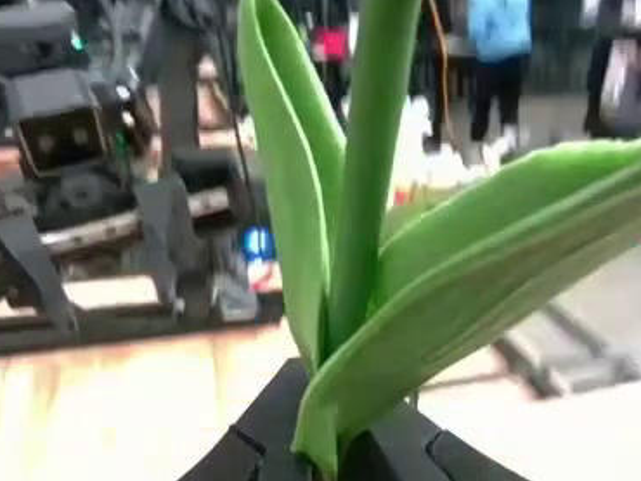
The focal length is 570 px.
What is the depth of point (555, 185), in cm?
6.8
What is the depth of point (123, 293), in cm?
82.1
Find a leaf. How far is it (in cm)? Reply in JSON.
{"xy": [499, 250], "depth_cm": 6.9}
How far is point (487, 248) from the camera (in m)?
0.070
